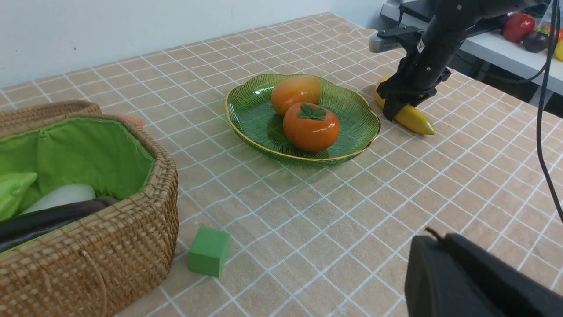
Could you check which is nearer to the camera, the point at (x=374, y=283) or the point at (x=449, y=151)?
The point at (x=374, y=283) is nearer.

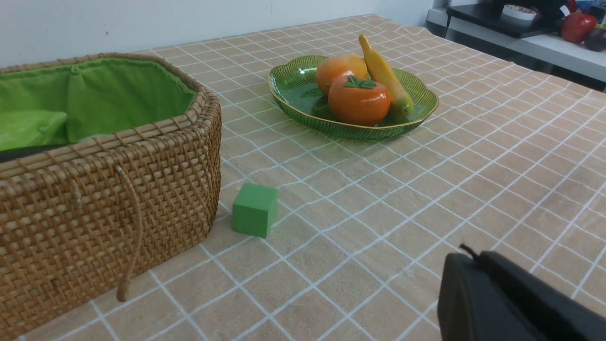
Could you check which is nearer to the camera, the point at (x=187, y=255) or the point at (x=15, y=201)?
The point at (x=15, y=201) is nearer.

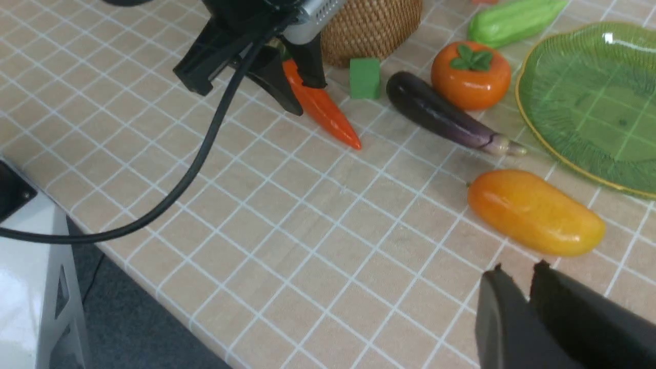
Could you check which is nearer to the camera, the point at (x=101, y=324) or the point at (x=153, y=269)?
The point at (x=153, y=269) is nearer.

